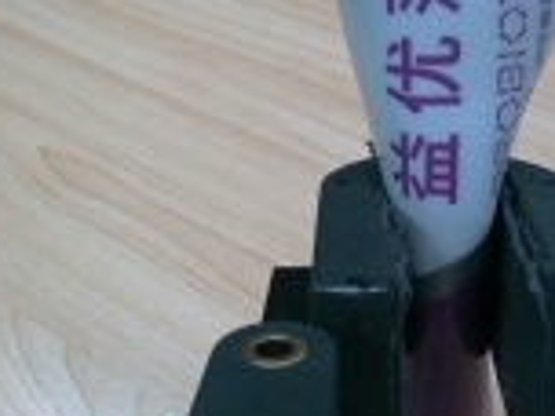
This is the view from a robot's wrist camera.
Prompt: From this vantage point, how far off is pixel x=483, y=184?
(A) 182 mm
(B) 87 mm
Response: (B)

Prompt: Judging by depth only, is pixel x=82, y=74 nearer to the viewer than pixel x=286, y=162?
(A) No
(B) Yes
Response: (A)

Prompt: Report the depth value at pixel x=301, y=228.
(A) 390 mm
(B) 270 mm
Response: (B)

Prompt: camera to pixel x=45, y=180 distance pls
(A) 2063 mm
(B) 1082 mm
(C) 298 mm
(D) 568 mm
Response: (C)

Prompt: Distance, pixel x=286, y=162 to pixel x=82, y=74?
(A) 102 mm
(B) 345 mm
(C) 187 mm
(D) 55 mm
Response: (A)

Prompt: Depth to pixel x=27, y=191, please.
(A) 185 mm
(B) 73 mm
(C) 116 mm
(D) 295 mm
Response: (D)

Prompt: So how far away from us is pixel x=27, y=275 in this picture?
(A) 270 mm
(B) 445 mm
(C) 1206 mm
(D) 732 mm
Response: (A)

